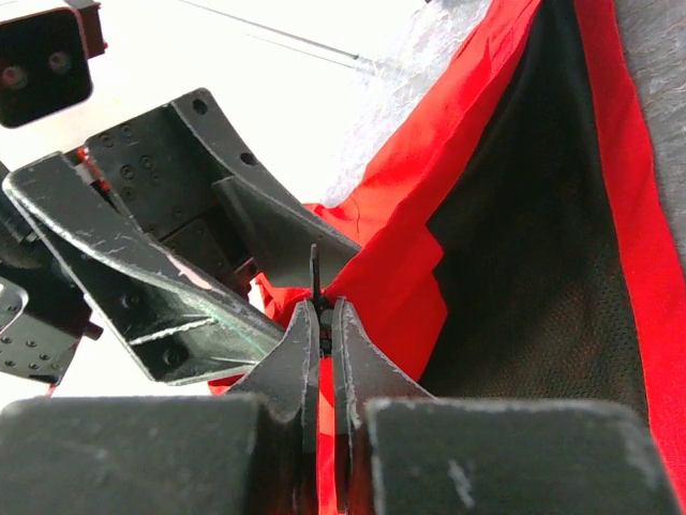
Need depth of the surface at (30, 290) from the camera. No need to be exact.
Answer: about 26 centimeters
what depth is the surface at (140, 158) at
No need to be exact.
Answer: about 20 centimeters
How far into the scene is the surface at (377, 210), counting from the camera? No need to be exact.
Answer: about 46 centimeters
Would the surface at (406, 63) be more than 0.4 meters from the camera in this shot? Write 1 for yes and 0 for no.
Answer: 1
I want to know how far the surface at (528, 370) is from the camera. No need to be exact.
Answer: about 24 centimeters
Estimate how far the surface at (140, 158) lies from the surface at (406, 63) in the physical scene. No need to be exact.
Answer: about 39 centimeters
